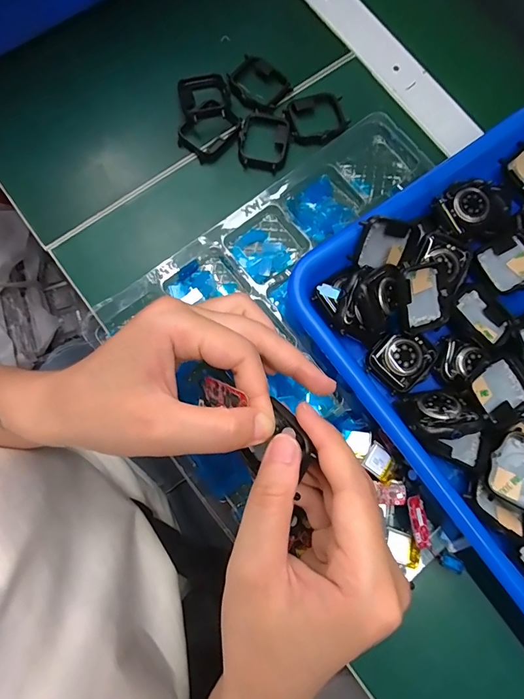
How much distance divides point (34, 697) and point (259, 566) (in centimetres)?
12.5

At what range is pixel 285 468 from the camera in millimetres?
166

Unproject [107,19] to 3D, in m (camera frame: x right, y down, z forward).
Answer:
(-0.131, -0.279, 0.327)

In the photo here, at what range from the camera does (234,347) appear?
0.17 meters

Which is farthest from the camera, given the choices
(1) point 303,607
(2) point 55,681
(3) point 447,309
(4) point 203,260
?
(4) point 203,260

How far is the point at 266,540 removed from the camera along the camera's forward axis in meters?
0.15

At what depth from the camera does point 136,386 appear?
16.5cm

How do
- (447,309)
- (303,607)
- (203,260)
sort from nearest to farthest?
(303,607), (447,309), (203,260)

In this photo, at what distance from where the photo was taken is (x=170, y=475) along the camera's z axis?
403mm

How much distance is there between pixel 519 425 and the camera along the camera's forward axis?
24.2 centimetres

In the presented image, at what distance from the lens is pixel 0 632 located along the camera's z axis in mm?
177

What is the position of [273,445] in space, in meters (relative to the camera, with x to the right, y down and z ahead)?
(0.005, 0.043, 0.173)

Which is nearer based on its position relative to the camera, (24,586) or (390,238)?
(24,586)

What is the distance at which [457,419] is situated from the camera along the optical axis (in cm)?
22.5

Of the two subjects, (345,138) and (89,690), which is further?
(345,138)

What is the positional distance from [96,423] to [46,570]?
11.4 cm

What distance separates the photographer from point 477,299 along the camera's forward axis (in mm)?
266

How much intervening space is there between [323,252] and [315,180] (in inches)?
3.21

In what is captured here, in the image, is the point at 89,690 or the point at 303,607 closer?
the point at 303,607

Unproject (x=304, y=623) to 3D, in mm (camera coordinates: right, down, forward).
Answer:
(16, 104, 146)

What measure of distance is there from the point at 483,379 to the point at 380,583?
159 mm

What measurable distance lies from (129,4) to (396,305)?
0.34 metres

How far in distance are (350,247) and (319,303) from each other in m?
0.04
